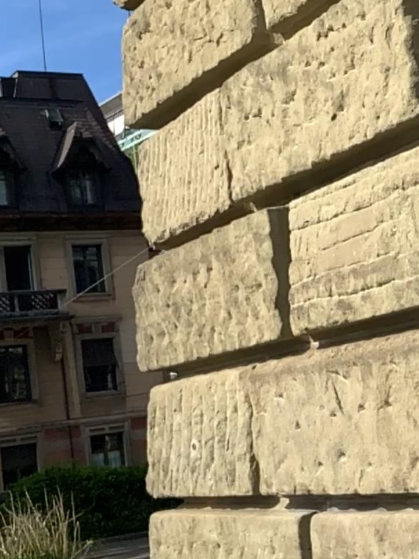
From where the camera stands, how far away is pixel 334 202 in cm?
352

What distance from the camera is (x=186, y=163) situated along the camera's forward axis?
4342 millimetres

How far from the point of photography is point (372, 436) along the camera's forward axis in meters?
3.31

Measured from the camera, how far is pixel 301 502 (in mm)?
3662

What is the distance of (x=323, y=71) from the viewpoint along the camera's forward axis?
3537 mm

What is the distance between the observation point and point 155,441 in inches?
183

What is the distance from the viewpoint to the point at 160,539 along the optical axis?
462cm

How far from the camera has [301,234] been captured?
3.67 meters

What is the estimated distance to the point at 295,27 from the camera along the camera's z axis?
3.67m
